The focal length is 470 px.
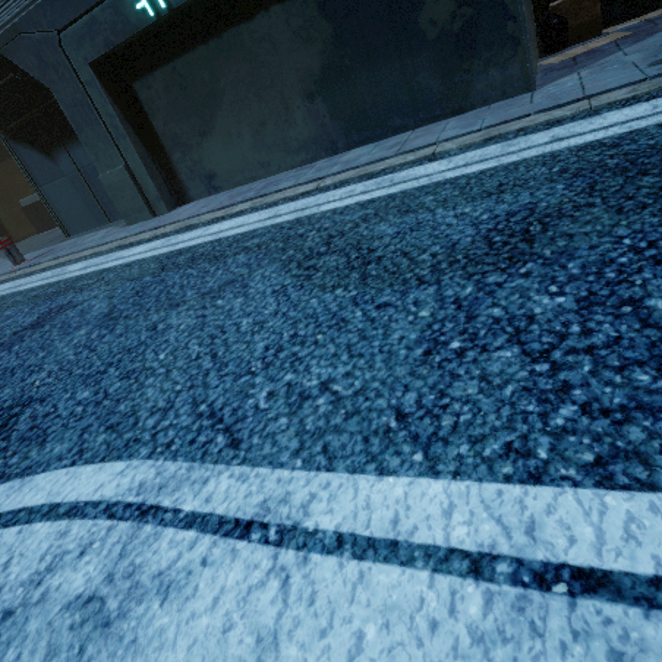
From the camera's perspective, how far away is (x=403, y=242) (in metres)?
2.81

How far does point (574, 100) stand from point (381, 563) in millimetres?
4178

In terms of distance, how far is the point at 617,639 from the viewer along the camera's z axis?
89 cm

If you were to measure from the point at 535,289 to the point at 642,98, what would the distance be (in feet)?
8.85

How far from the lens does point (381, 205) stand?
358cm

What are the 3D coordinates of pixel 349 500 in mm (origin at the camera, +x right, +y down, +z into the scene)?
(49, 481, 1361)

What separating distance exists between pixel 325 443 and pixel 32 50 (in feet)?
24.6

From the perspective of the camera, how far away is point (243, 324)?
265cm

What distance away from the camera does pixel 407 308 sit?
84.4 inches

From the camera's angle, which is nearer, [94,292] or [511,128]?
[511,128]

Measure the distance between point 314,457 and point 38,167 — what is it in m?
9.57

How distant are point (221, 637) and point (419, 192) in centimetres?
310

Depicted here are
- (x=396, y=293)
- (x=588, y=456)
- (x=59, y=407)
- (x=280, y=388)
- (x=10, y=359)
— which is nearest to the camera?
(x=588, y=456)

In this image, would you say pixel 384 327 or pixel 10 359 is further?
pixel 10 359

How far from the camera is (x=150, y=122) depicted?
6.51 m

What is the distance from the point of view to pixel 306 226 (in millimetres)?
3857

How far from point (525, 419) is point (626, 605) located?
52 centimetres

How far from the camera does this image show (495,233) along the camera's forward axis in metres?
2.46

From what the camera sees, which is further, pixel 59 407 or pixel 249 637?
pixel 59 407

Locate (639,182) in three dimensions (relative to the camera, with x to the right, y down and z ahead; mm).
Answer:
(1522, -741, 2359)

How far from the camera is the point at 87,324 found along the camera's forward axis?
3.80 meters

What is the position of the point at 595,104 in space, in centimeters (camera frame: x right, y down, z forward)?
(205, -177, 368)

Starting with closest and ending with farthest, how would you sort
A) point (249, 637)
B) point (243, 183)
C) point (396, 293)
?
point (249, 637) < point (396, 293) < point (243, 183)
